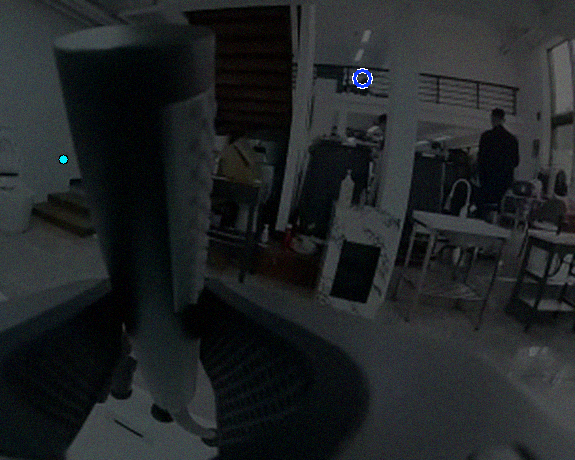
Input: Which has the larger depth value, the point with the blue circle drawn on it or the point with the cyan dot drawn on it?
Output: The farther one is the point with the blue circle drawn on it.
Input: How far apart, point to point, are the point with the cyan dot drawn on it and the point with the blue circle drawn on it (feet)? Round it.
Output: Close to 27 ft.
